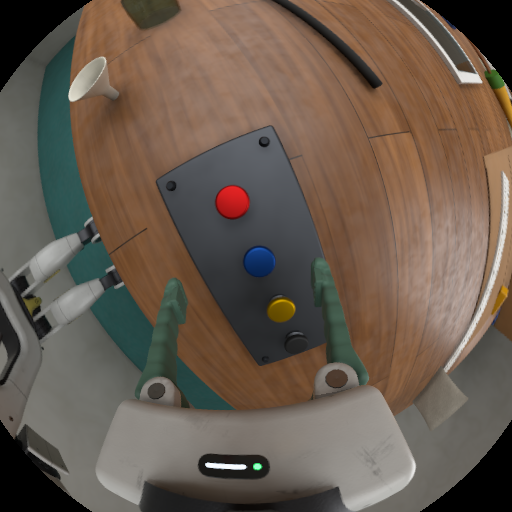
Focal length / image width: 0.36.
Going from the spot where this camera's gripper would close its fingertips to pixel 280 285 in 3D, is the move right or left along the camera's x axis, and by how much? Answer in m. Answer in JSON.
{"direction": "right", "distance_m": 0.049}

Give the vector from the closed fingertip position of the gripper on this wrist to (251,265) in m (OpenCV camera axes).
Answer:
(0.003, -0.013, 0.078)

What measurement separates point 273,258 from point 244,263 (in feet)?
0.133

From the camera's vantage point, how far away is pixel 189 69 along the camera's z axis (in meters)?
0.186

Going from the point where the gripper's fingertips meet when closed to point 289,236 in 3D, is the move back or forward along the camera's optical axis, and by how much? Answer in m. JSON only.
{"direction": "forward", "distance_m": 0.096}

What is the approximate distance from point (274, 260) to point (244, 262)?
4.1 centimetres

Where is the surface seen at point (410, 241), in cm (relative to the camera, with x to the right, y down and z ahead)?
(33.3, -3.1, 29.5)

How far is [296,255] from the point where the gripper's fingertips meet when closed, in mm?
130

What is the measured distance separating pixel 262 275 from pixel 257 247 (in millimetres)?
41

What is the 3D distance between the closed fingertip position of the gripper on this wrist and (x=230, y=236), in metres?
0.112

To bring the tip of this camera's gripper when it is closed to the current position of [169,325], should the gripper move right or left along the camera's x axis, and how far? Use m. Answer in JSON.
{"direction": "left", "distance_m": 0.052}

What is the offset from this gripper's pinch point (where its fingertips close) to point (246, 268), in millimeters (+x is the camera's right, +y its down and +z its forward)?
(-4, -9, 79)

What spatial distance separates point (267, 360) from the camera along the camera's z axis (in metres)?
0.339

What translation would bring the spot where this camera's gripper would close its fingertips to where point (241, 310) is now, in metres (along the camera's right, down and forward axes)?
(-0.016, 0.068, 0.132)

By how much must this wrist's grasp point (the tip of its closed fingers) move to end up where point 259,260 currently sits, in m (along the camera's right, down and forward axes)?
(0.014, -0.020, 0.076)

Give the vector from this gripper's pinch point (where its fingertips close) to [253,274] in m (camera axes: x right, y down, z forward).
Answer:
(0.006, 0.000, 0.082)

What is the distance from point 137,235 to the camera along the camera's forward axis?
275 millimetres

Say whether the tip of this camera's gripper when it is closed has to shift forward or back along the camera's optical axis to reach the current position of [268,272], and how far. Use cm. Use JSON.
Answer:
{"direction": "forward", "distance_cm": 8.2}

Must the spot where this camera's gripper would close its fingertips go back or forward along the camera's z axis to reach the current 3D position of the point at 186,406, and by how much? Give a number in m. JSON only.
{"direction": "back", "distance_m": 0.113}

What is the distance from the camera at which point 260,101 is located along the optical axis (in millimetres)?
217
